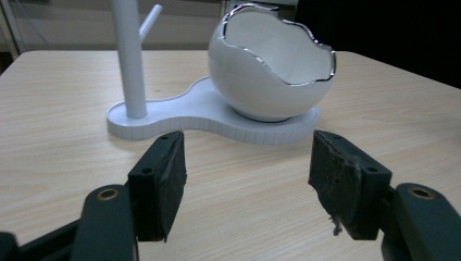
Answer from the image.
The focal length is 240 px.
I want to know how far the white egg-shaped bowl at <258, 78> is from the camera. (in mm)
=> 205 millimeters
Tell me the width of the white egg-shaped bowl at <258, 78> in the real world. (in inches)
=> 4.9 inches
